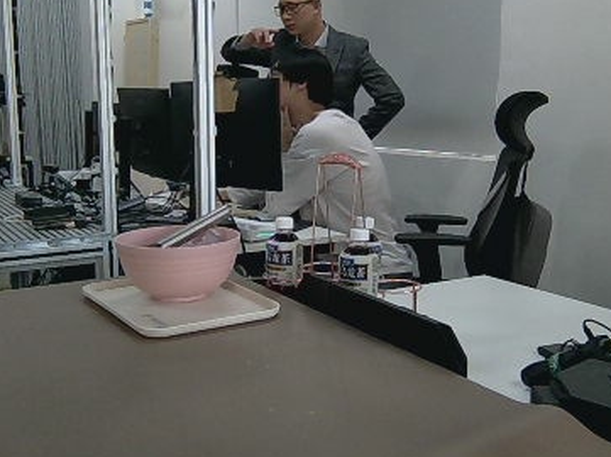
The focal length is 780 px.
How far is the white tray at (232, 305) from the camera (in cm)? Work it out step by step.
True span ≈ 26.6 cm
Edge pixels: (100, 306), (276, 311)
Apparent span = √((276 - 100)² + (311 - 306)²) = 176 px
Depth = focal length · true span / apparent span = 780 · 26.6 / 176 = 117.9 cm
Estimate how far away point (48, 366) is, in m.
0.95
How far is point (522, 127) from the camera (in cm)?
255.1
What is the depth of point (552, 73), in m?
3.10
